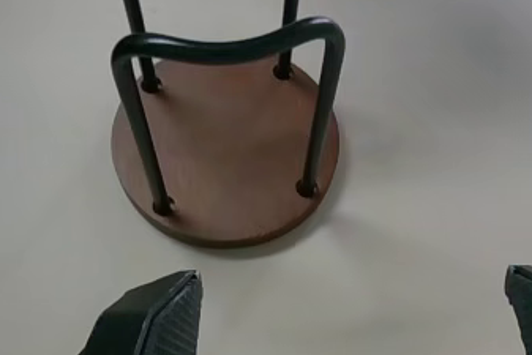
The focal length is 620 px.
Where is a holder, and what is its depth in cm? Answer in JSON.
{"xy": [212, 119], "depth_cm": 29.3}
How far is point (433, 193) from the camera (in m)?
0.294
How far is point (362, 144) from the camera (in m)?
0.300
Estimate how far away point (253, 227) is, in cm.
27.2
